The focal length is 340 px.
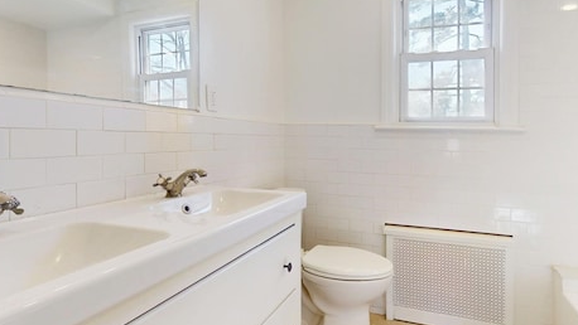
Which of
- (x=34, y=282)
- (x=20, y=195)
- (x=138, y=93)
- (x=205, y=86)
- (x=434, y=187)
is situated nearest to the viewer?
(x=34, y=282)

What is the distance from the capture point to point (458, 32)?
1903mm

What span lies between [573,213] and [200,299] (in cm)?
192

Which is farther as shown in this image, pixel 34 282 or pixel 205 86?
pixel 205 86

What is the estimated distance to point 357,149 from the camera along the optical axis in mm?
2119

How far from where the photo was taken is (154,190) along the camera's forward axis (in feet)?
4.40

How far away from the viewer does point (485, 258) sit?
70.8 inches

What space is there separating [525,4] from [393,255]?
1.62 metres

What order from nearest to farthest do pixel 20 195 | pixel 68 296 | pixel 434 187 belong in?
pixel 68 296, pixel 20 195, pixel 434 187

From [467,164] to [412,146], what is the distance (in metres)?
0.33

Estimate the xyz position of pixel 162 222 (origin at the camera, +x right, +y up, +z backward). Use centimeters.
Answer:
(-31, -15, -90)

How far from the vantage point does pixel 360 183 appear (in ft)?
6.98

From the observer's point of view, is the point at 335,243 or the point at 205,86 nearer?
the point at 205,86

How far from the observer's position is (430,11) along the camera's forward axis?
1.97m

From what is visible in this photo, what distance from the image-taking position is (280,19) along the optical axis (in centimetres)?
226

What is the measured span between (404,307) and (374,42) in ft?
5.38

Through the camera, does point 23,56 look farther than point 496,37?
No

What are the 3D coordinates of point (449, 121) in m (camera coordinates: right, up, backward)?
(0.99, 0.25, -1.94)

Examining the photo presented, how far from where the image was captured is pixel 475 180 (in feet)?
6.03

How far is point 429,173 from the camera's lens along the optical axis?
6.37 feet

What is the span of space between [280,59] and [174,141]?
1.14m

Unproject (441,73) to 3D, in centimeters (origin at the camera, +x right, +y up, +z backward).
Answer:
(95, 56, -196)

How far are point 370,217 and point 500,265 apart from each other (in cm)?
76
